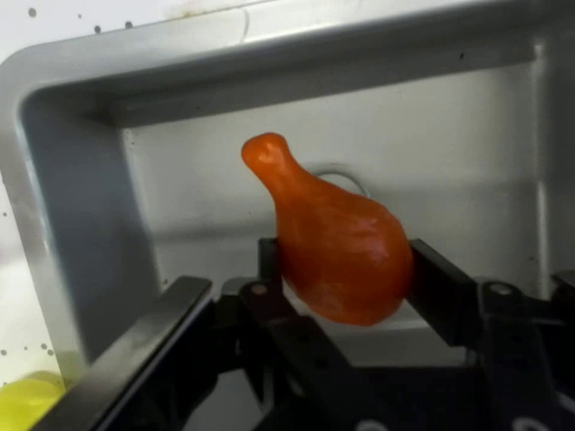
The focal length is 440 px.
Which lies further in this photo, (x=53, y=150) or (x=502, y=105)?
(x=502, y=105)

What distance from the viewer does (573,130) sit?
0.196 meters

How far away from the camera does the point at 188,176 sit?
236mm

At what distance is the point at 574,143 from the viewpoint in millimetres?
197

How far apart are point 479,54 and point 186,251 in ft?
0.584

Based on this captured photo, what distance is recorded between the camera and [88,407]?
0.260 ft

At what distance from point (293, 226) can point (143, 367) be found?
2.73 inches

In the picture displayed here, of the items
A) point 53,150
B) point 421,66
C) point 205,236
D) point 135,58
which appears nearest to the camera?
point 135,58

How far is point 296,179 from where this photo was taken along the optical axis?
5.79 inches

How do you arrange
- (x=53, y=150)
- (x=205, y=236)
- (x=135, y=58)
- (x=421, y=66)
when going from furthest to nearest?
1. (x=205, y=236)
2. (x=421, y=66)
3. (x=53, y=150)
4. (x=135, y=58)

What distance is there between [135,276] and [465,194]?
0.573 ft

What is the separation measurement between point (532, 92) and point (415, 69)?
55 mm

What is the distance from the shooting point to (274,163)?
147 millimetres

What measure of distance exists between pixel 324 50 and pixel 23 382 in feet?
0.629

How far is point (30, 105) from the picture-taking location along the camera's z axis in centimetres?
16.5

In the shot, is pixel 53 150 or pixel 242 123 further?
pixel 242 123

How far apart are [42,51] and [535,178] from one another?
221 millimetres

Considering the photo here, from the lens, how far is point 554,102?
0.204 m

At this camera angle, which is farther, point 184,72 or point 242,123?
point 242,123

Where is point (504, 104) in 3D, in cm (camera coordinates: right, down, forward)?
(10.3, -5.3, 21.2)

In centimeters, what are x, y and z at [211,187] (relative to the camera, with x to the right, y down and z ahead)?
(-4.1, -1.5, 23.7)

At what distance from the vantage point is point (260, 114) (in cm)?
22.3

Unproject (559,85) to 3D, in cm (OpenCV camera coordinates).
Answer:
(12.0, -5.7, 19.9)
